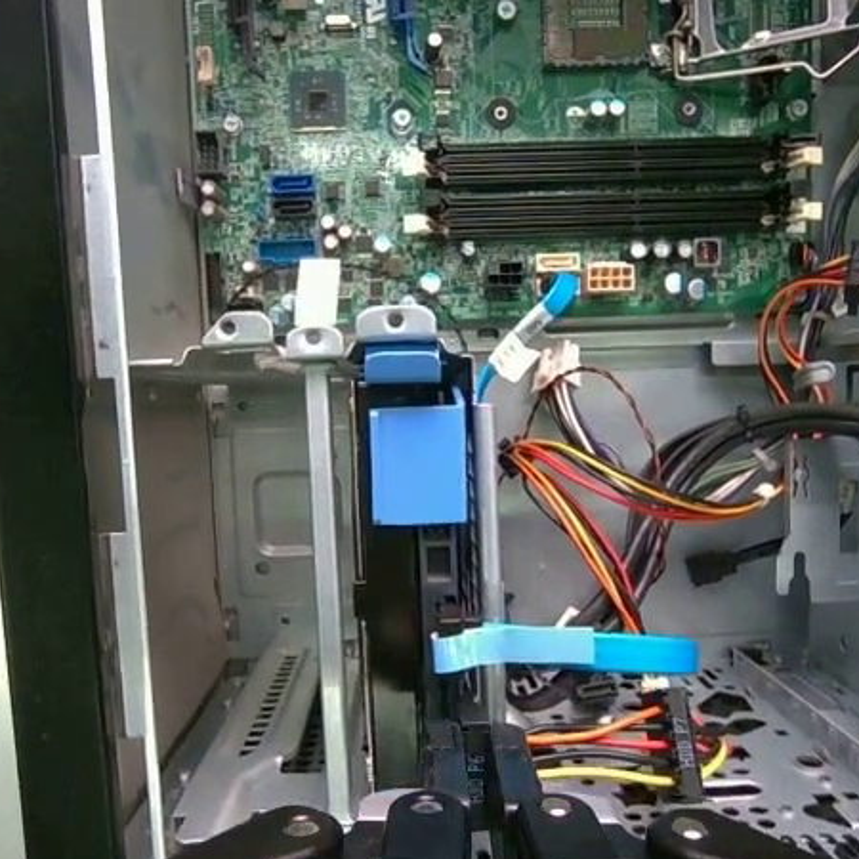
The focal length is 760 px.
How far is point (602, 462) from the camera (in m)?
0.255
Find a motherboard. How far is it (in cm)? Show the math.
Position in the image: (472, 151)
Edge pixels: (197, 163), (810, 163)
Size in the image = 810 - 197 = 613 px
Actual size ~ 23.4 cm
Distance from the camera = focal length * actual size / size in the image = 760 * 23.4 / 613 = 29.0 cm
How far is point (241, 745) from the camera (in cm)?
22.4
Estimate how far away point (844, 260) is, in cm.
27.7
